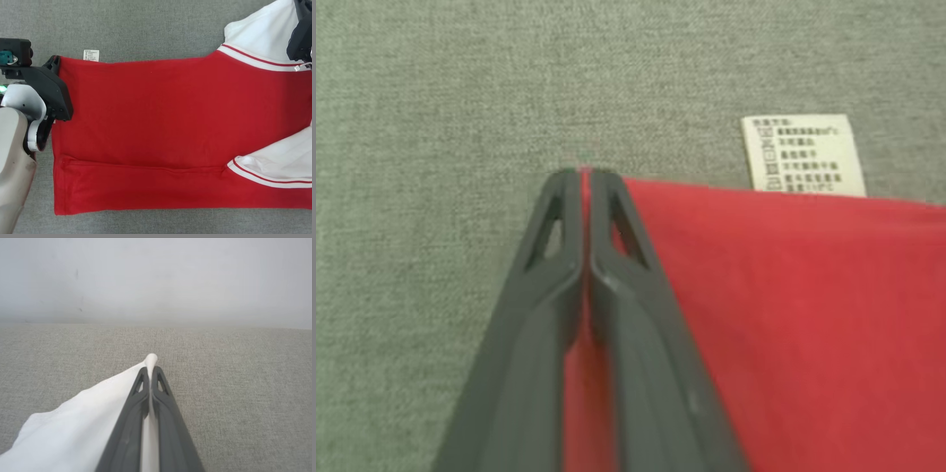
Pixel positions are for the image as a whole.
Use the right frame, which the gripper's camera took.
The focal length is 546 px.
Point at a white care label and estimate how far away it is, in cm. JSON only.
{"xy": [801, 154], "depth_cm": 12.5}
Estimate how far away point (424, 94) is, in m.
0.126
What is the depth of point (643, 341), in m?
0.070
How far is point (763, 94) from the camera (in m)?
0.132
